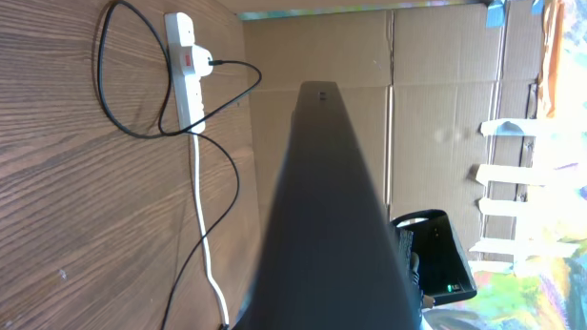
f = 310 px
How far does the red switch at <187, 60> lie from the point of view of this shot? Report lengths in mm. About 526 mm from the camera.
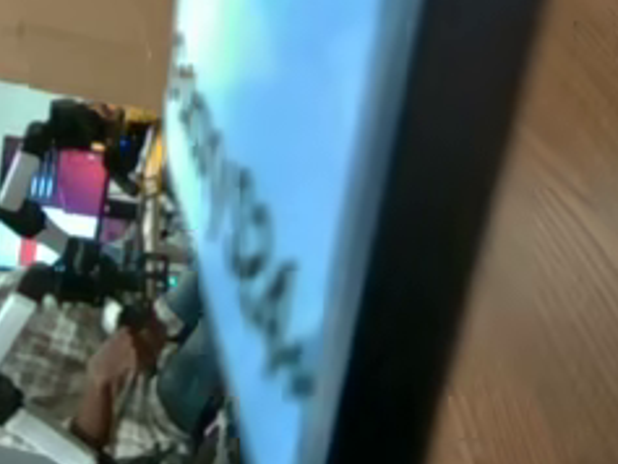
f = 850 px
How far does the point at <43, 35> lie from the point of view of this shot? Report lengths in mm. About 954 mm from the camera.
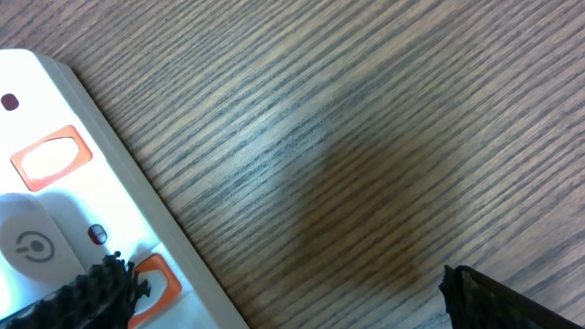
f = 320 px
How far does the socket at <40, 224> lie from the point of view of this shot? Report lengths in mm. About 89 mm from the camera.
